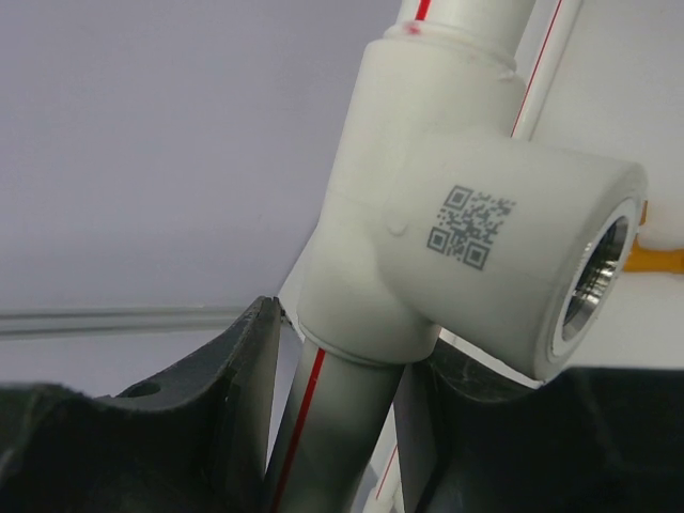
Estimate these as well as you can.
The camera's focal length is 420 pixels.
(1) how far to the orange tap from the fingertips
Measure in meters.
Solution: 0.333 meters
